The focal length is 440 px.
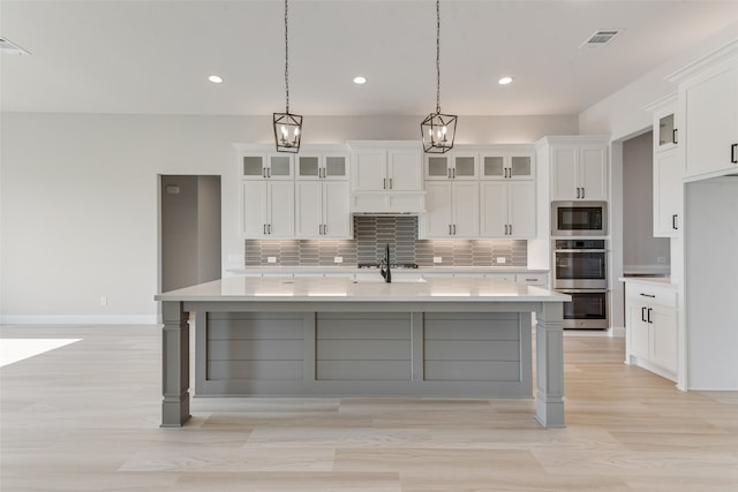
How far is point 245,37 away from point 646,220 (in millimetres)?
5530

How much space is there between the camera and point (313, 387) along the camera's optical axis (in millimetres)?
3242

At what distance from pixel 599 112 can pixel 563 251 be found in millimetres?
2003

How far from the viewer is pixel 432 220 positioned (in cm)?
609

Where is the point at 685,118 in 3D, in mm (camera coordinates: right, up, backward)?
(2532, 1024, -3504)

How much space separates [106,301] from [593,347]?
6572mm

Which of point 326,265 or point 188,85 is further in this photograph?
point 326,265

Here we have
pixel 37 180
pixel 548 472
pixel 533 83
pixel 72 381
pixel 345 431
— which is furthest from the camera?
pixel 37 180

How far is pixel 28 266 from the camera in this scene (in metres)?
6.35

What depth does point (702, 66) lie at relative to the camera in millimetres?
3291

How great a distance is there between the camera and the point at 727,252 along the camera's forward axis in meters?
3.51

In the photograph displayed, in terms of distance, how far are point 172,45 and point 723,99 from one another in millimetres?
4657

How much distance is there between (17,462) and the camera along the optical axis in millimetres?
2291

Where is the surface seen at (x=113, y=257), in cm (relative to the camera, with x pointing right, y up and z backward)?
(-374, -17, -641)

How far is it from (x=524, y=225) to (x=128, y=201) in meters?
5.70

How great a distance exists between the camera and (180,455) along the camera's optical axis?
2.37 meters

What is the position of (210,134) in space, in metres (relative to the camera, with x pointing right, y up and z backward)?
(-2.32, 1.64, -6.41)

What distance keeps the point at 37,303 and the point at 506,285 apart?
6615 mm

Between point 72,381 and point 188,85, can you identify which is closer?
point 72,381

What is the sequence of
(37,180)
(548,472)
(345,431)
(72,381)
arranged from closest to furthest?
(548,472), (345,431), (72,381), (37,180)

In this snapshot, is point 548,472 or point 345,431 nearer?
point 548,472

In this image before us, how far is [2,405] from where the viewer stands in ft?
10.2

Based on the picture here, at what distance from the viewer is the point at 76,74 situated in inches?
196
